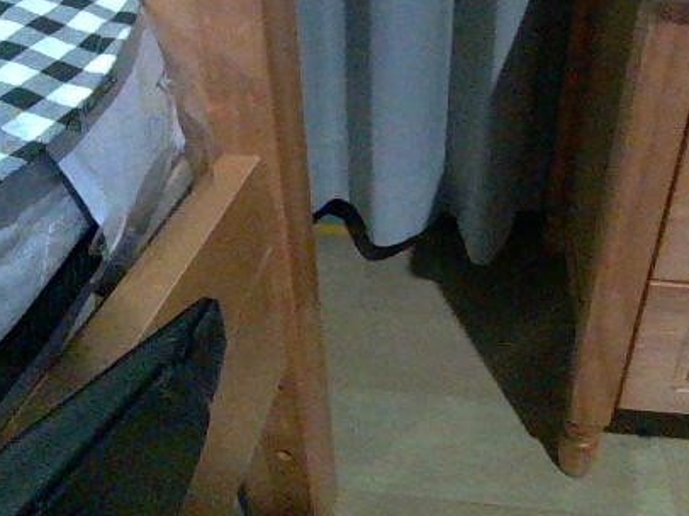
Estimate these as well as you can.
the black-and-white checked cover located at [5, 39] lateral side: left
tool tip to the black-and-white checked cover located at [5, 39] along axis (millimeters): 175
